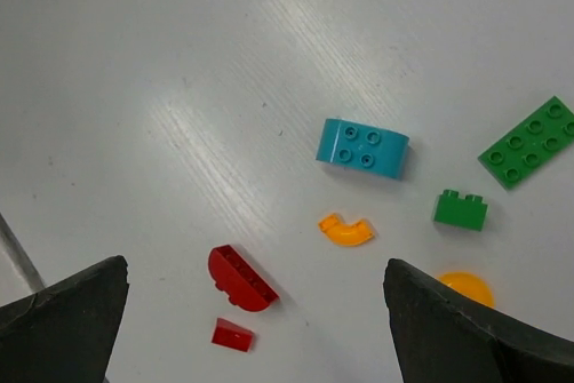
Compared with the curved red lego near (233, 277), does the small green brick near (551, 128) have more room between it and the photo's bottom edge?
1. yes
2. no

1

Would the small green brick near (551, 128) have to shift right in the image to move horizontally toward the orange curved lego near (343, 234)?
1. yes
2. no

2

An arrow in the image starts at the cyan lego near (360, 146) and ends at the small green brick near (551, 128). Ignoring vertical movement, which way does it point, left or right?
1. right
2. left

1

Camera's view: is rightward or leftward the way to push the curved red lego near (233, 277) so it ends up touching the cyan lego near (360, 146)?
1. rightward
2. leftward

1

